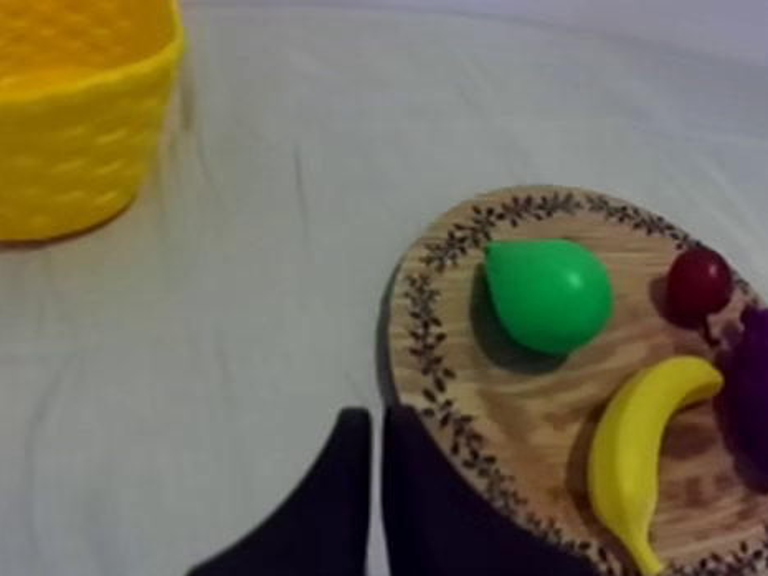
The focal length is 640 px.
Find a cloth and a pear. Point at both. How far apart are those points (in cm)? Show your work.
Cloth: at (111, 413), depth ≈ 30.8 cm
Pear: at (547, 294), depth ≈ 33.9 cm
Gap across the image ≈ 23.7 cm
Depth gap = 33.9 - 30.8 = 3.1 cm
Distance = sqrt(gap across the image^2 + depth gap^2) = sqrt(23.7^2 + 3.1^2) = 23.9 cm
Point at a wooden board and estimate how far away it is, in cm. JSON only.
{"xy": [473, 433], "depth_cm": 32.7}
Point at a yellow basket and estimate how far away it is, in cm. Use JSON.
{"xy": [27, 147], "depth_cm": 29.1}
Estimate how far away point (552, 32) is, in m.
0.70
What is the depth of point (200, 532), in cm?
27.5
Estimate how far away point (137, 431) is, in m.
0.30
